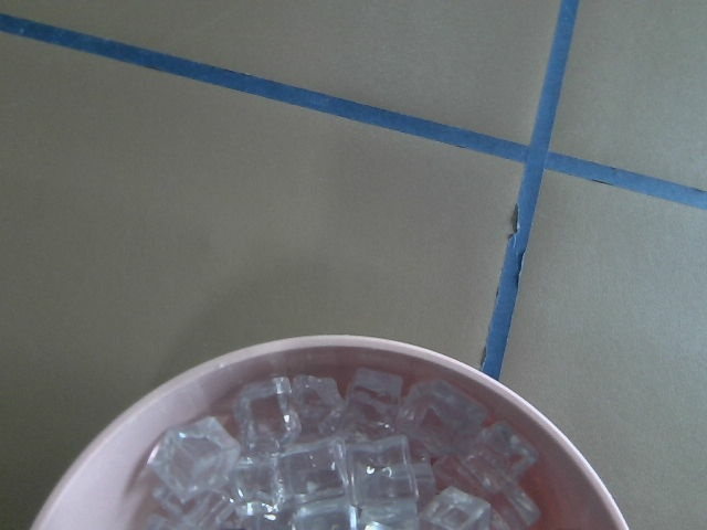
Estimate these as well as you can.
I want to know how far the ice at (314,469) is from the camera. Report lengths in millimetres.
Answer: 199
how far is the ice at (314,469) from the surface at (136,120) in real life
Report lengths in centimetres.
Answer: 20.1
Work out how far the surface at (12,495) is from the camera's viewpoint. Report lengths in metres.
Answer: 0.248
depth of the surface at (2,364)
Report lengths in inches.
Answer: 10.1
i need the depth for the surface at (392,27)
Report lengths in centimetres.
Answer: 28.3
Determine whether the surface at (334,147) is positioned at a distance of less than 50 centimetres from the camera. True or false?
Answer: True.
